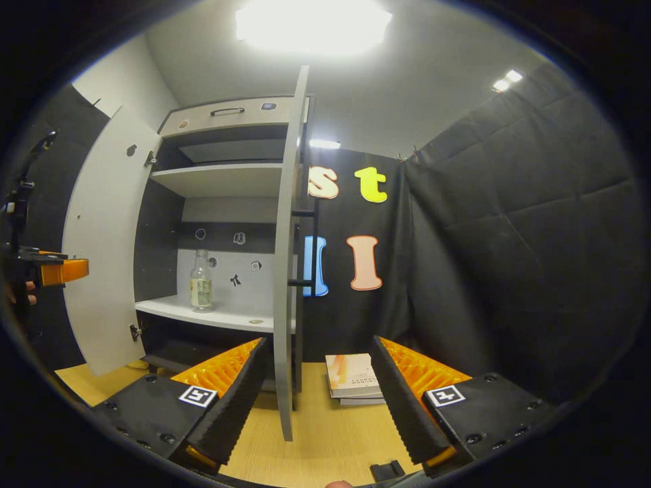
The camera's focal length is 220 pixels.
[INFO] the spot at pixel (365, 242) range from camera: 41 in.
[INFO] depth difference (the spot at pixel (400, 301) farther than the spot at pixel (183, 141)): 18 in.
[INFO] camera range to the spot at pixel (347, 226): 41 in.
[INFO] farthest of the spot at pixel (405, 215) and the spot at pixel (472, 260): The spot at pixel (405, 215).
[INFO] camera-to-spot at pixel (445, 331) distance: 29 in.
